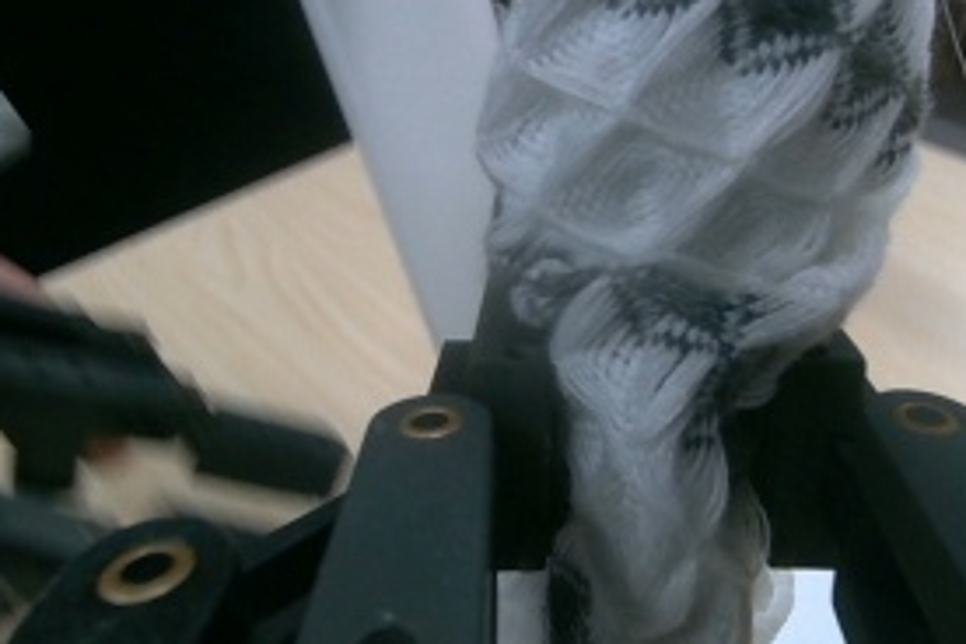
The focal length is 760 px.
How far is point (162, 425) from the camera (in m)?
0.190
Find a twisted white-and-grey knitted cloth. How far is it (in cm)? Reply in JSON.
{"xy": [698, 113], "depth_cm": 6.9}
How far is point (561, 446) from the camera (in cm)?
7.9
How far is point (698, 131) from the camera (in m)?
0.069
